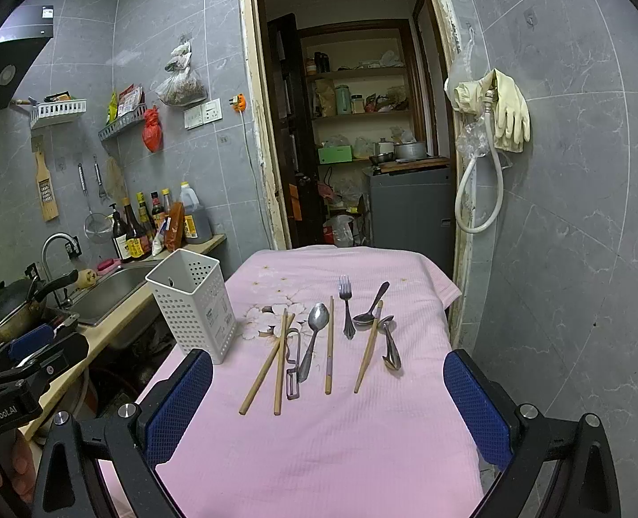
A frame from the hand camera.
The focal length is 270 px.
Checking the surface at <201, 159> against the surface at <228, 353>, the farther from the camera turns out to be the surface at <201, 159>.
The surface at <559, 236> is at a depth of forty-six centimetres.
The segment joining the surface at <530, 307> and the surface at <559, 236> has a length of twenty-five centimetres.
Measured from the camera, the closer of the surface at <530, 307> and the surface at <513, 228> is the surface at <530, 307>.
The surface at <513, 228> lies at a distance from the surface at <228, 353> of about eighty-six centimetres.
